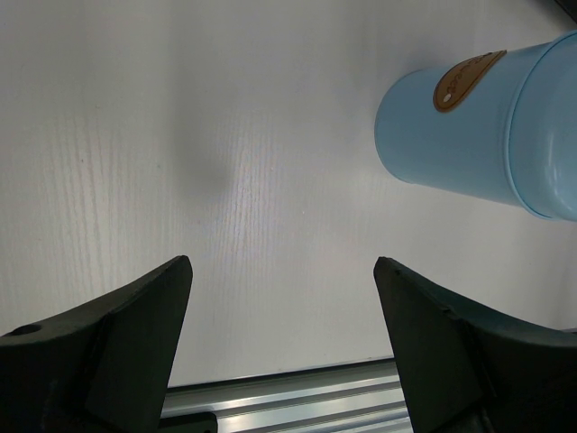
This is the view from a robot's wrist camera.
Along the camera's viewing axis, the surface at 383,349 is 38.9 centimetres out.
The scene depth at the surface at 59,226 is 25.7 centimetres.
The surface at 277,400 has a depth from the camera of 35.8 centimetres.
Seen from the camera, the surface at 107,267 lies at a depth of 27.4 centimetres.
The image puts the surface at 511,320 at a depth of 8.2 centimetres.
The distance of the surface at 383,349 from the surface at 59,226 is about 33.5 centimetres.
